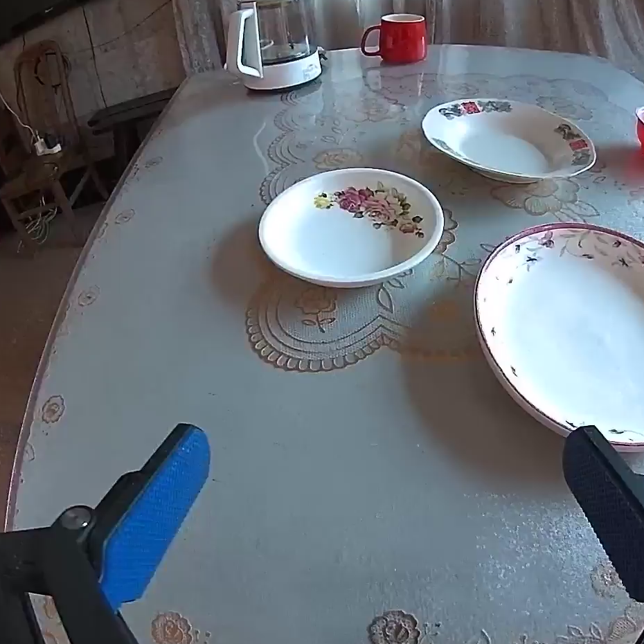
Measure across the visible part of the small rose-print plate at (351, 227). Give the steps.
Actual span ≈ 15.3 cm
Edge pixels: (257, 228), (444, 228)
Span in the image = 444 - 257 = 187 px
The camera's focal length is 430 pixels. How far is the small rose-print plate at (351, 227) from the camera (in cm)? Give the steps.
Depth = focal length × actual span / span in the image = 430 × 15.3 / 187 = 35.2 cm
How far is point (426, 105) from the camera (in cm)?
56.2
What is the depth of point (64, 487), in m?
0.214
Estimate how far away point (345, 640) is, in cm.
17.0
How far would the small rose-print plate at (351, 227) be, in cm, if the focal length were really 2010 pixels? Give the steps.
Depth = focal length × actual span / span in the image = 2010 × 15.3 / 187 = 164.5 cm
